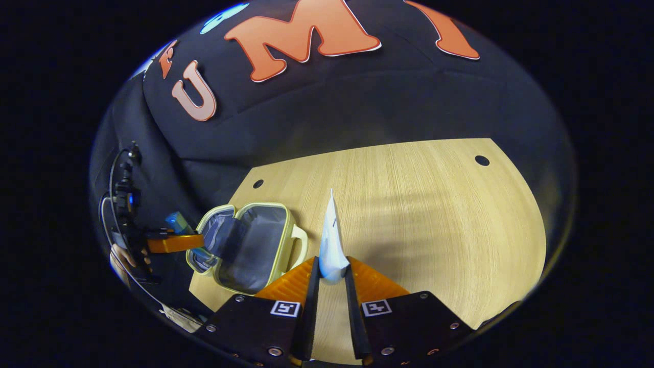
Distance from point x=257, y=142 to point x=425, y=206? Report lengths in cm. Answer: Approx. 63.4 centimetres
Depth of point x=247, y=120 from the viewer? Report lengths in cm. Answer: Approx. 49.5 centimetres
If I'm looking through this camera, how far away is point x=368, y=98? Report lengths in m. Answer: Approx. 0.402 metres
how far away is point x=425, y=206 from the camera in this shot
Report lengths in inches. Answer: Approx. 14.1 inches
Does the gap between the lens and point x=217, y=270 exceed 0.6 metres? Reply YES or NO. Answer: NO
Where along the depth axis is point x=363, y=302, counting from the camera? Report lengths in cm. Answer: Approx. 7.5 centimetres
